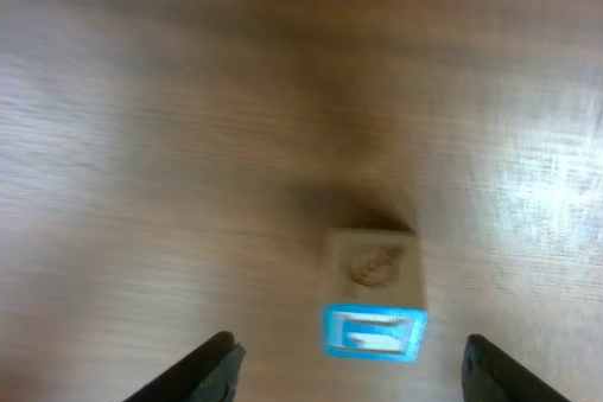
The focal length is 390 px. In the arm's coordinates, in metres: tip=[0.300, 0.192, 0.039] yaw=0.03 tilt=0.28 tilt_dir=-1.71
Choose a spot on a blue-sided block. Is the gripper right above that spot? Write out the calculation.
Blue-sided block: pixel (373, 332)
Spot straight below the gripper: (352, 273)
Gap right in the picture ≈ 0.007 m
Gap up in the picture ≈ -0.016 m
Picture right, in the arm's axes = (cos(yaw), sin(yaw)) = (cos(0.03), sin(0.03)) = (1.000, 0.030)
Picture up, in the arm's axes = (-sin(yaw), cos(yaw)) = (-0.030, 1.000)
Move = gap right · picture right + gap up · picture up = 0.007 · (1.000, 0.030) + (-0.016) · (-0.030, 1.000) = (0.007, -0.016) m
Target = tip + move = (0.300, 0.192) + (0.007, -0.016) = (0.307, 0.176) m
Length of the move = √(0.007² + (-0.016)²) = 0.017 m
Lined up (within 0.02 m)? 0.017 < 0.02, so yes
